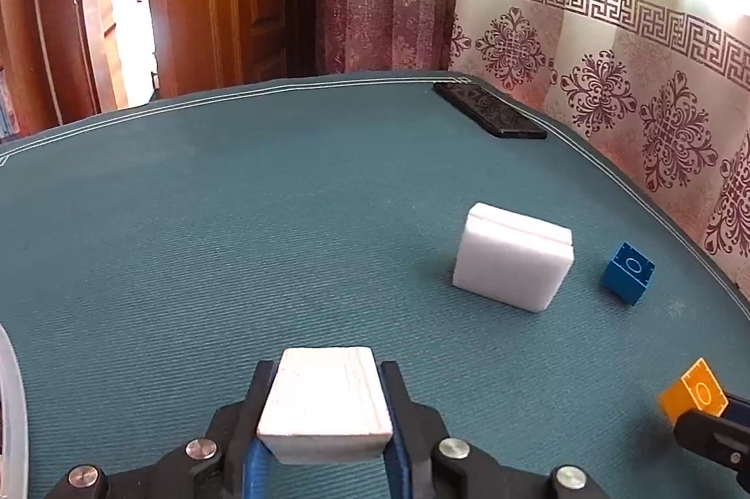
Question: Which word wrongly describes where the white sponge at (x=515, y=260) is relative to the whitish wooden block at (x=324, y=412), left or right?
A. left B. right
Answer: A

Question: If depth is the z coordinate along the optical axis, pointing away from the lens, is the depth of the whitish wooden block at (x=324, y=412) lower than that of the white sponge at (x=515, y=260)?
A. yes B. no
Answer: A

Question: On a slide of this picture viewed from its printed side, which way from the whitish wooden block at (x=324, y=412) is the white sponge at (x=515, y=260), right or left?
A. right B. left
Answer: A

